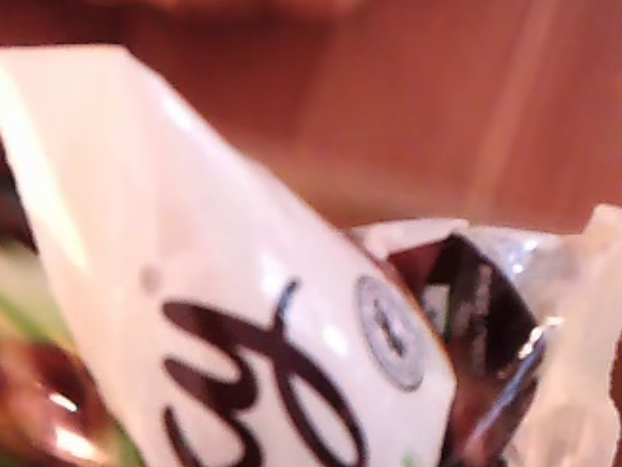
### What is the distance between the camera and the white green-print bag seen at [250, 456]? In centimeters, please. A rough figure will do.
Its depth is about 8 cm.

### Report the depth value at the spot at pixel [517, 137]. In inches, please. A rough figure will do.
I'd estimate 9 in.

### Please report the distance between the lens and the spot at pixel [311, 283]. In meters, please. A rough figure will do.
Estimated at 0.09 m.

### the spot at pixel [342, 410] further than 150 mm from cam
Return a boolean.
false

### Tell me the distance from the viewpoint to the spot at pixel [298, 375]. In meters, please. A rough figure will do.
0.08 m or so.

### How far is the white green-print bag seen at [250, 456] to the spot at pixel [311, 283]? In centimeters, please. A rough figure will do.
Straight line: 2 cm.

